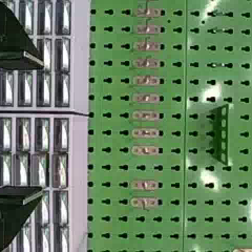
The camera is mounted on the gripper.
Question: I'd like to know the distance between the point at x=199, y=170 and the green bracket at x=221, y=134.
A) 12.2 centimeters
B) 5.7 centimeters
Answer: A) 12.2 centimeters

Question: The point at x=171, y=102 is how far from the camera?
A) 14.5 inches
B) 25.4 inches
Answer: B) 25.4 inches

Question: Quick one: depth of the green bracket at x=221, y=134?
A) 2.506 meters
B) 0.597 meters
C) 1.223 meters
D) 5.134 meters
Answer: B) 0.597 meters

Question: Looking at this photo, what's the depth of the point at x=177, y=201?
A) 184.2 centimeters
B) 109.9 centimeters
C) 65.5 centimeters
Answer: C) 65.5 centimeters

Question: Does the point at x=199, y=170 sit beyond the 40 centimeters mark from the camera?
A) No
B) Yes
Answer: B) Yes

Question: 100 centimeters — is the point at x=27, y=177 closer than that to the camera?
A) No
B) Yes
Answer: B) Yes

